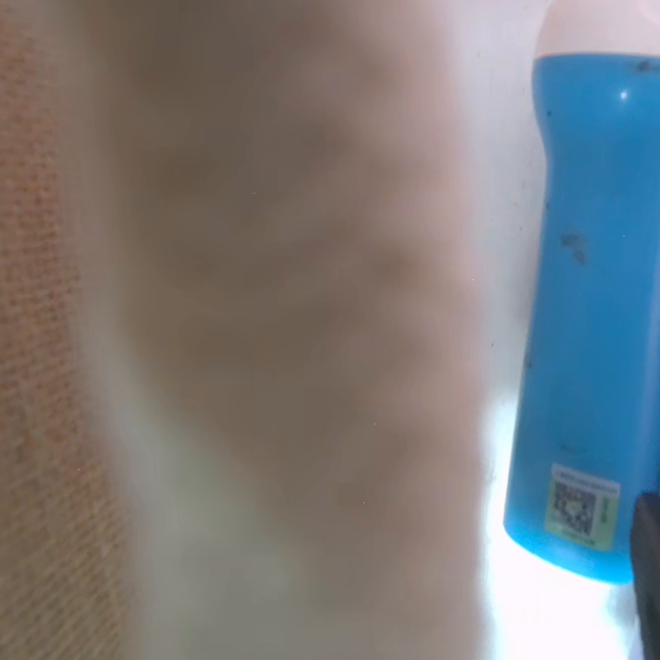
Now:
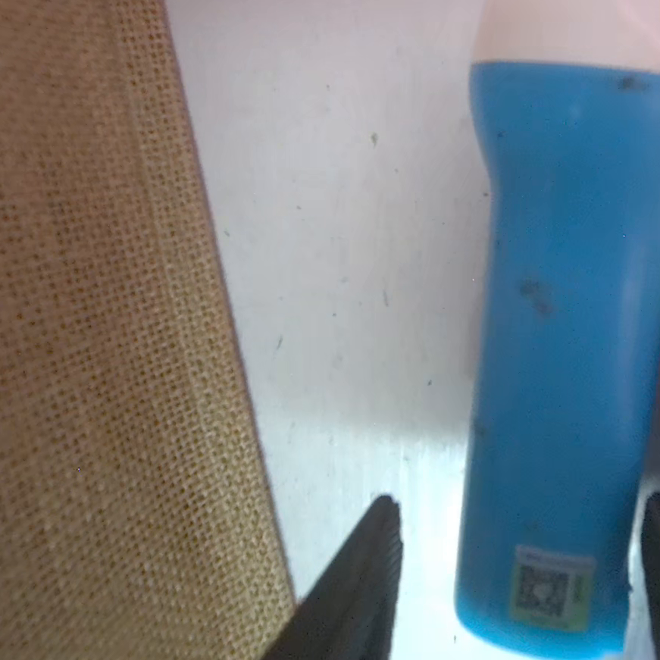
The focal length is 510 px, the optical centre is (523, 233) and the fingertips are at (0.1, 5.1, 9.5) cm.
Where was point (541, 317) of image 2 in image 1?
[579, 264]
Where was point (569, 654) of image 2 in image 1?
[598, 571]
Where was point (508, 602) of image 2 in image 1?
[545, 515]
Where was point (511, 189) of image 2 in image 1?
[558, 159]
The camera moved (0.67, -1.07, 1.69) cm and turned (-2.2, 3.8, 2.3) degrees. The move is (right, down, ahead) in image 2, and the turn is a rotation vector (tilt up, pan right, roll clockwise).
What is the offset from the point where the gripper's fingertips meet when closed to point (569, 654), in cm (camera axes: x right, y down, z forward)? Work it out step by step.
Match in image 1: (598, 571)
Lens distortion: small
With the camera's turn undone = (598, 571) rotated by (2.2, -3.8, -2.3) degrees = (575, 538)
Parallax in y = 538 - 654 = -116 px
Pixels from centre = 538 - 233 = 305 px
Depth = (focal length * move down - pixels from centre * move ahead) / parallax = (510 * (-1.07) - 305 * 1.69) / (-116) = (-545.7 - 515.45) / (-116) = -1061.15 / (-116) = 9.1 cm
Right of the camera ≈ 0.8 cm
Down from the camera ≈ 7.0 cm
Offset = (right, down, depth) - fingertips = (0.8, 7.0, 9.1) - (0.1, 5.1, 9.5) = (0.7, 1.9, -0.4) cm
Would closing now pinch that exact spot? maybe
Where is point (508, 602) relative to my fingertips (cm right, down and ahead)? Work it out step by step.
Match in image 1: (545, 515)
Lens distortion: small
With the camera's turn undone = (545, 515) rotated by (2.2, -3.8, -2.3) degrees = (522, 489)
Parallax in y = 489 - 602 = -113 px
Pixels from centre = 489 - 233 = 256 px
Depth = (focal length * move down - pixels from centre * move ahead) / parallax = (510 * (-1.07) - 256 * 1.69) / (-113) = (-545.7 - 432.64) / (-113) = -978.34 / (-113) = 8.7 cm
Right of the camera ≈ -0.2 cm
Down from the camera ≈ 5.9 cm
Offset = (right, down, depth) - fingertips = (-0.2, 5.9, 8.7) - (0.1, 5.1, 9.5) = (-0.3, 0.8, -0.8) cm
Would closing now pinch that exact spot? yes
